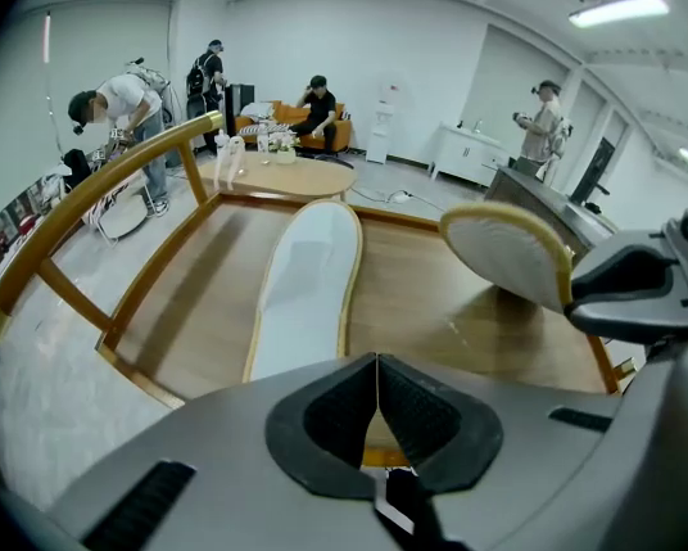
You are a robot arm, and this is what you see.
| depth to the round wooden table | 91.3 centimetres |
